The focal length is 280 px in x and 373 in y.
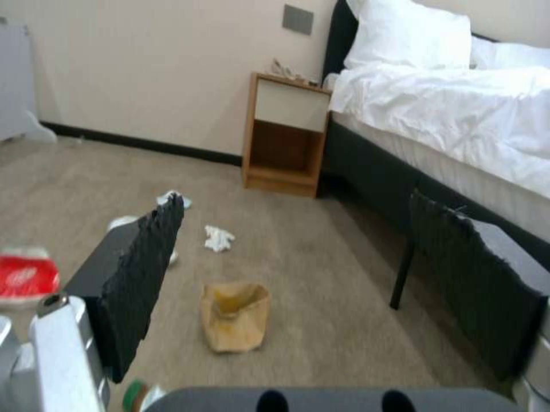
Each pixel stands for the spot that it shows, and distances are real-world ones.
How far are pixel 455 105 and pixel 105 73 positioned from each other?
64.02 inches

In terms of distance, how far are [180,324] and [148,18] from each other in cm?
132.4

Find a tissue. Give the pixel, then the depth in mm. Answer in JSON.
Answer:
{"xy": [219, 237], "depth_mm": 979}

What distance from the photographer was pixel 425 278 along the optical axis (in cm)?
105.0

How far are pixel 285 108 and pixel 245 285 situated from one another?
864mm

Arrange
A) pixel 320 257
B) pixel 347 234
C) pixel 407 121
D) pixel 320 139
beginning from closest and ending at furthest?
1. pixel 407 121
2. pixel 320 257
3. pixel 347 234
4. pixel 320 139

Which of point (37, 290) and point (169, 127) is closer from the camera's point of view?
point (37, 290)

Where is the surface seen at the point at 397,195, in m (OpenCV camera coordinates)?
(0.397, -0.025, 0.905)

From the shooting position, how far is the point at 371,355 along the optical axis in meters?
0.709

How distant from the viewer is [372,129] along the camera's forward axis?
1.038m

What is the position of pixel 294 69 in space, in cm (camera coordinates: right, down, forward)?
(11.4, -61.2, 166.4)

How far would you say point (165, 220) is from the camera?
0.102 metres

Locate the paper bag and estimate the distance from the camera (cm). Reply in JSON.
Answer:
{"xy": [235, 314], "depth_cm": 67.0}

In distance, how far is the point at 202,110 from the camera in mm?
1626

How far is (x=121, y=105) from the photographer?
154.5 cm

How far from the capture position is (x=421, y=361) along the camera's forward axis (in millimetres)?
722

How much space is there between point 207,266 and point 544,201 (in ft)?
2.604

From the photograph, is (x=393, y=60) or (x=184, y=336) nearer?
(x=184, y=336)

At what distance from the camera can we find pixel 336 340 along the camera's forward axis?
728 mm
